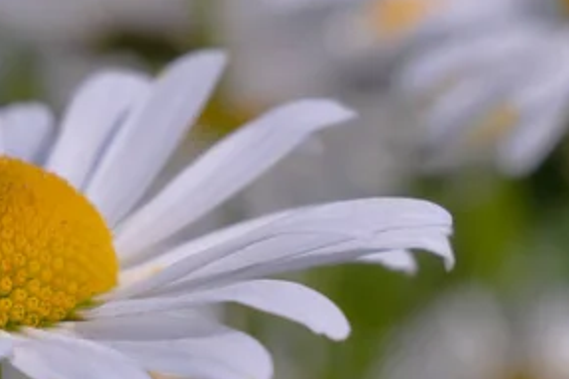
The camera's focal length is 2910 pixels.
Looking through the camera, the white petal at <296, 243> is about 16cm away.
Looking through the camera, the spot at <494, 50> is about 25cm away.
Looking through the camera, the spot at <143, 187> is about 19cm away.
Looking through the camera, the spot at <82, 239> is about 17cm away.
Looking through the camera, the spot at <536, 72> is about 24cm away.
